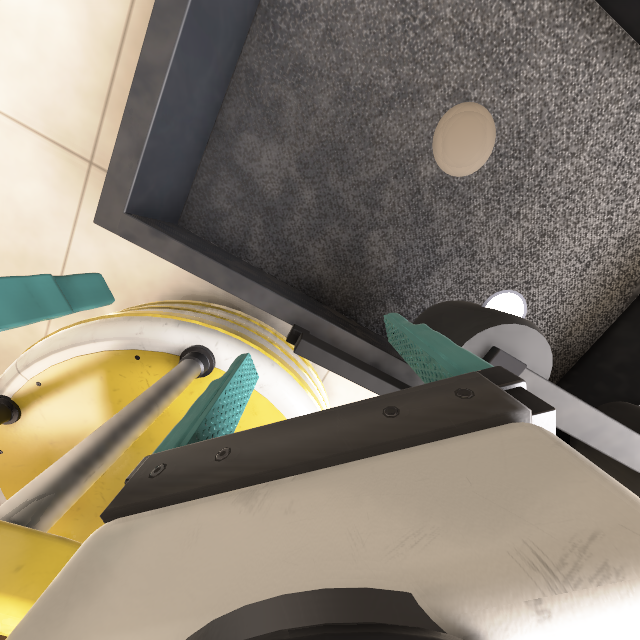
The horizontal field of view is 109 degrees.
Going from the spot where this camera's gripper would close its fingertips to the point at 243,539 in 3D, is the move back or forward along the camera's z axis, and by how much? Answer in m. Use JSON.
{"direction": "back", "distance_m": 0.142}

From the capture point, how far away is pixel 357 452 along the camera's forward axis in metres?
0.054

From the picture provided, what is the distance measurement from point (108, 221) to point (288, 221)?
0.212m

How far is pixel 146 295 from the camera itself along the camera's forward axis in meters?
0.490

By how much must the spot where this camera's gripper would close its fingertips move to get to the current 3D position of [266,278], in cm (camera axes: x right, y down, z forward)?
(-7.6, -8.2, 14.1)

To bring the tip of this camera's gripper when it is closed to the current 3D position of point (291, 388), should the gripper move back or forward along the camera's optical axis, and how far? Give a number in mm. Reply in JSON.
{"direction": "forward", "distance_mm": 164}

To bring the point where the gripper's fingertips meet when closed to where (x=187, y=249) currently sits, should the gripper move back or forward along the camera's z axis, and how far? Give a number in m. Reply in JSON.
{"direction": "forward", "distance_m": 0.075}

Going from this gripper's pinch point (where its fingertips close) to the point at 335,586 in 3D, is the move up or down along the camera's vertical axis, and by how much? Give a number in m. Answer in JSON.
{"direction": "down", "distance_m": 0.017}

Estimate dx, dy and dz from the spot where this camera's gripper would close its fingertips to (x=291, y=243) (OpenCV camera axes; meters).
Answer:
(-0.044, -0.141, 0.169)

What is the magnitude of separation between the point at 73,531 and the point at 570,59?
1.054 metres

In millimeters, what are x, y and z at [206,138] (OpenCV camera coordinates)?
(-155, -248, 309)

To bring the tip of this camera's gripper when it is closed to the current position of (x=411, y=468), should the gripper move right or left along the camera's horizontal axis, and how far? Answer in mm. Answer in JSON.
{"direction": "right", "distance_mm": 19}

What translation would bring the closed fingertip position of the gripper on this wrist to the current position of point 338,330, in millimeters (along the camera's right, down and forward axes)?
(24, -9, 107)

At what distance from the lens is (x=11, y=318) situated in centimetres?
11.2

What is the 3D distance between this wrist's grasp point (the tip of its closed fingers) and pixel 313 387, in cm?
25.5

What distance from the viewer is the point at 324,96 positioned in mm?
304

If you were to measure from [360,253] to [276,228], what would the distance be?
0.446 feet

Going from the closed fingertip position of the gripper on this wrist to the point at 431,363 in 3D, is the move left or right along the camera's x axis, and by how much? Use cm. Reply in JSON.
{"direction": "right", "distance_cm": 5.3}

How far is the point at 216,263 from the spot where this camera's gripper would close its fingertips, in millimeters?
169

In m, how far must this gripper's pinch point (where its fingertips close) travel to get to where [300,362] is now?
0.261
